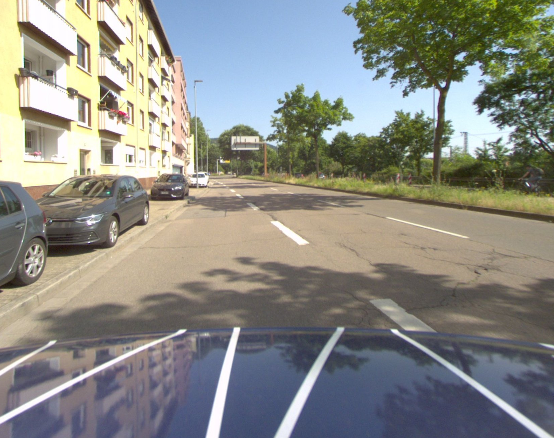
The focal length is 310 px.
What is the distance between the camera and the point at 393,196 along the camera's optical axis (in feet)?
51.1

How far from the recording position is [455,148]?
110 ft

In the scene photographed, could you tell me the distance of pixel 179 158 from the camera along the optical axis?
1662 inches

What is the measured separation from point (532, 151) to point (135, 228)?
29.4 m

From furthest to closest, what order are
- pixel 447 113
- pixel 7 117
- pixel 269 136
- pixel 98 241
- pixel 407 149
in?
pixel 407 149 → pixel 269 136 → pixel 447 113 → pixel 7 117 → pixel 98 241

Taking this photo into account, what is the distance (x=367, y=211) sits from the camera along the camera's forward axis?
475 inches

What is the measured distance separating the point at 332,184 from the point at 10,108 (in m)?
19.1

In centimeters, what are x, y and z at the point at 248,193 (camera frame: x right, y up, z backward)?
(-223, 188, -2229)

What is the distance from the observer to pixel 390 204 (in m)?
13.9

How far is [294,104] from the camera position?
29.8 meters

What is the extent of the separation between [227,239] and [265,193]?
584 inches

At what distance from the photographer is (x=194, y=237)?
8.10m

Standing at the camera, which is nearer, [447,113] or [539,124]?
[447,113]

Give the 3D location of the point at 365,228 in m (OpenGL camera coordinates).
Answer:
(2.32, -0.20, -8.90)

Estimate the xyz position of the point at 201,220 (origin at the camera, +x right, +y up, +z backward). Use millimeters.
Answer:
(-2725, -38, -10744)

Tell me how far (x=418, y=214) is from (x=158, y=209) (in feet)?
32.9

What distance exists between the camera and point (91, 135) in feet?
43.6

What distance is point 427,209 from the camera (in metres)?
12.3

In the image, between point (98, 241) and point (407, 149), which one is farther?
point (407, 149)

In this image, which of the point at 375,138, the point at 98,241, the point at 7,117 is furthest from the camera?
the point at 375,138

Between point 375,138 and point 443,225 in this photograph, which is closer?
point 443,225

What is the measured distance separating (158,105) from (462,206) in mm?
23659

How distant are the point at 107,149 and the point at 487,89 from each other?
25.5m
